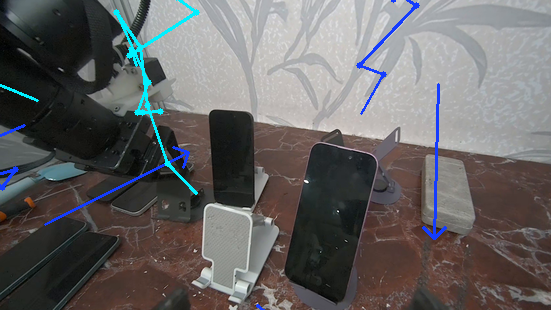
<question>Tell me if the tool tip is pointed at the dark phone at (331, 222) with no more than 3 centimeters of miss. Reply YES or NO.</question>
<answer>NO</answer>
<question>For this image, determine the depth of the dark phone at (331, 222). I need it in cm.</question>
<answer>23 centimeters</answer>
